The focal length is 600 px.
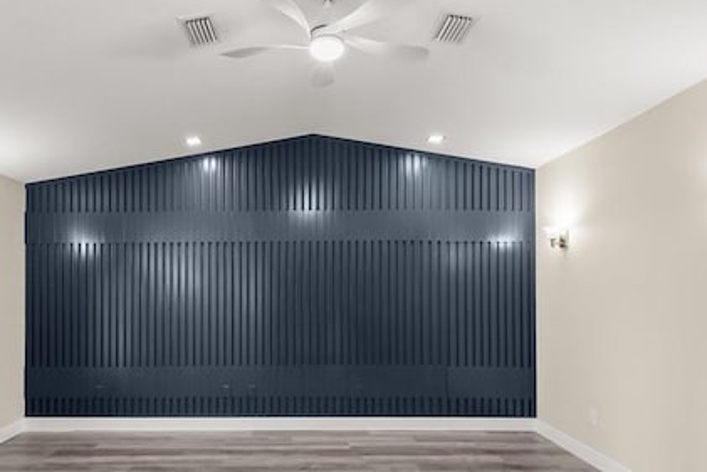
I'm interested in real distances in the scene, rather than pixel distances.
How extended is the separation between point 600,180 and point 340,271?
256 centimetres

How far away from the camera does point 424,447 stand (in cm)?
548

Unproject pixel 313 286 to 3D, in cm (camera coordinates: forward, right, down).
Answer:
(622, -43, 53)

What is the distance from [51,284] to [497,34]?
16.1ft

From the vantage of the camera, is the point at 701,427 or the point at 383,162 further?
the point at 383,162

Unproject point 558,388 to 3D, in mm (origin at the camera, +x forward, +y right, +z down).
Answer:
(5818, 1942, 1471)

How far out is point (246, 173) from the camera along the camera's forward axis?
247 inches

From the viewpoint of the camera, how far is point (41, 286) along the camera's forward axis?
5949 mm

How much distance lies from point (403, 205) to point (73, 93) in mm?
3480

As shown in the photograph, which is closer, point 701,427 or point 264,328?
point 701,427

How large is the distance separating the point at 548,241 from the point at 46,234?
5.13 meters

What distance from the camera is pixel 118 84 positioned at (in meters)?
3.99

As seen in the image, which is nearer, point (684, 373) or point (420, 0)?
point (420, 0)

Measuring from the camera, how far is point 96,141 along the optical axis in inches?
202

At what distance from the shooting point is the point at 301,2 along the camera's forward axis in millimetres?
3242

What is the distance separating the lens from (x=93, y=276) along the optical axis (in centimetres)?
601

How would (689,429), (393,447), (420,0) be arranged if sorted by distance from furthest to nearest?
(393,447), (689,429), (420,0)

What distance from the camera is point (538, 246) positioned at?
639 centimetres

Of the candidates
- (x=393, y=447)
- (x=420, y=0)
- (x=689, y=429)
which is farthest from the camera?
(x=393, y=447)

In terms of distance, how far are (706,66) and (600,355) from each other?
2352mm

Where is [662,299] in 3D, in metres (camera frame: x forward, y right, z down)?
(4.26, 2.08, 0.45)

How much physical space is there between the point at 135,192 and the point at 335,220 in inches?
84.0

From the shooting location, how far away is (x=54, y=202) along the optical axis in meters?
6.07
